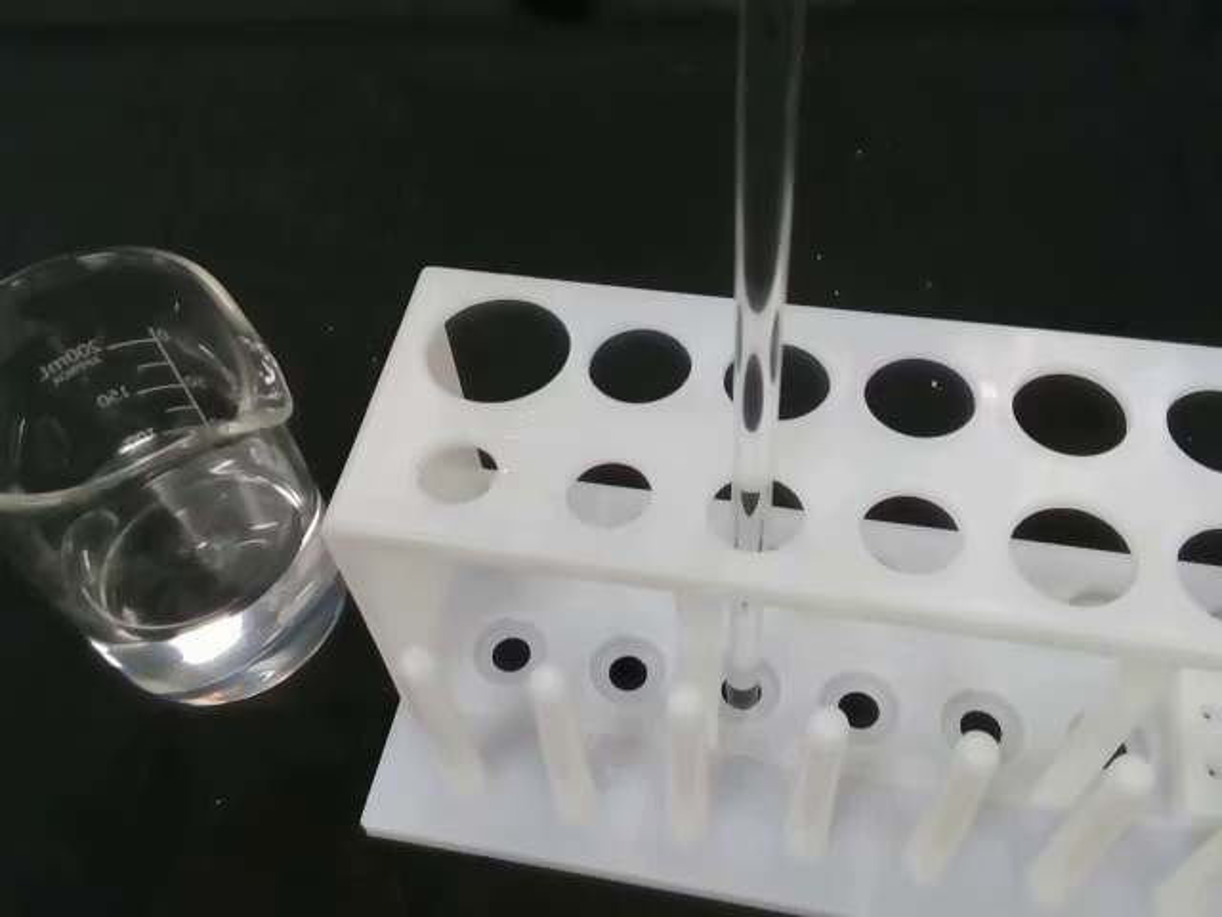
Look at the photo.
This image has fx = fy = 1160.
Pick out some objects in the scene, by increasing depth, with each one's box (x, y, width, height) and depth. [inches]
1. clear glass beaker: [0, 248, 344, 457]; 9.7 in
2. white plastic test tube rack: [325, 269, 897, 648]; 11.3 in

